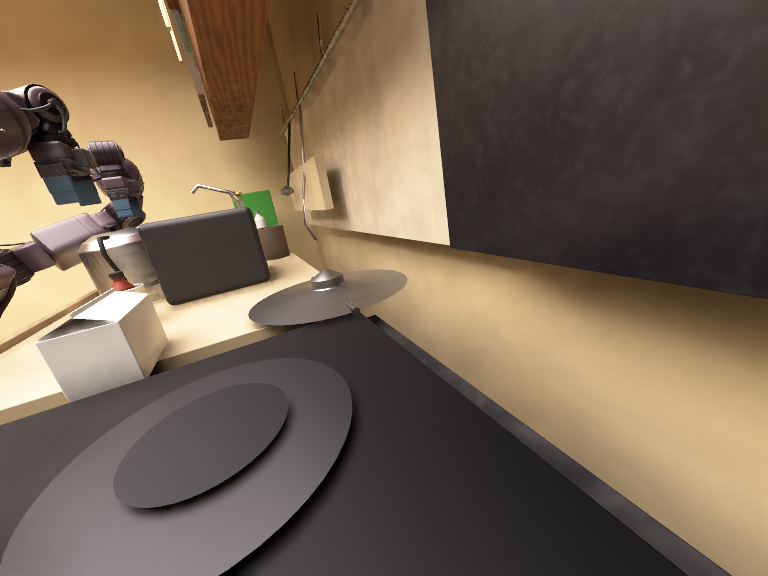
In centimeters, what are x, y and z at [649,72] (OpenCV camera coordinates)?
(27.1, -22.0, 31.1)

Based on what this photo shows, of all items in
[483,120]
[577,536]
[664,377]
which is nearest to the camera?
[577,536]

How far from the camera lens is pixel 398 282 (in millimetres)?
630

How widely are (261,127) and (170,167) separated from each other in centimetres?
78.9

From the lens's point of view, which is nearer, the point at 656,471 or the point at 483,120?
the point at 483,120

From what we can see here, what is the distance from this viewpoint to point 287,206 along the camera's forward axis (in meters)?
2.832

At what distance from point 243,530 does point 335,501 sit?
5.8cm

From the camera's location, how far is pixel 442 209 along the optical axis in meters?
0.852

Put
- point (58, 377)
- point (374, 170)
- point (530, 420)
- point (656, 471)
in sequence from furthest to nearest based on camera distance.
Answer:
point (374, 170), point (530, 420), point (656, 471), point (58, 377)

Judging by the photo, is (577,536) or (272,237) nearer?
(577,536)

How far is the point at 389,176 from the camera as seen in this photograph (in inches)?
42.34

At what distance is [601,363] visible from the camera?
2.311 feet

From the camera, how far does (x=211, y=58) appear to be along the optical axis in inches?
41.36

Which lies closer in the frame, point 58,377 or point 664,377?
point 58,377

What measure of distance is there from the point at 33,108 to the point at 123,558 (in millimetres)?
791

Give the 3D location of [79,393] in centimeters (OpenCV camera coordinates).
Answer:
(-40.9, 14.2, 41.1)

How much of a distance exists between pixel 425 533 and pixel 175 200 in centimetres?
297.7

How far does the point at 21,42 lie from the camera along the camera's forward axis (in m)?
1.951

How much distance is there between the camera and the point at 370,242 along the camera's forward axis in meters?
1.801

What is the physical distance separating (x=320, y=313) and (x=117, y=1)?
10.064ft

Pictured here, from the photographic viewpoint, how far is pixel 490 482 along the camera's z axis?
203mm

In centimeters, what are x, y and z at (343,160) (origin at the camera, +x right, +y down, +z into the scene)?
(-19.0, -59.9, 143.6)

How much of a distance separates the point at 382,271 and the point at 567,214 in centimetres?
41.7
